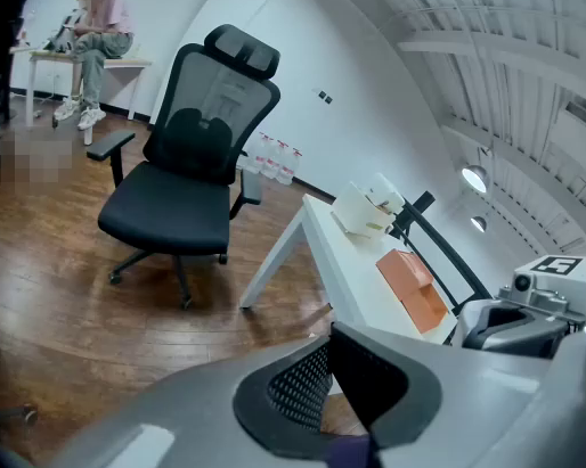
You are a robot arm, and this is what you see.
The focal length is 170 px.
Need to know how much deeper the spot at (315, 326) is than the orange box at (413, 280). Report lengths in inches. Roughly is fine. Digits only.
26
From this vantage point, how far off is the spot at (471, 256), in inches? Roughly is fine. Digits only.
107
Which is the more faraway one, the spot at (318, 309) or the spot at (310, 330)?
spot at (318, 309)
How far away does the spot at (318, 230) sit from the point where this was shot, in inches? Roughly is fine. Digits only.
19
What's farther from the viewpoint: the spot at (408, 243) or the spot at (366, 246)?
spot at (408, 243)
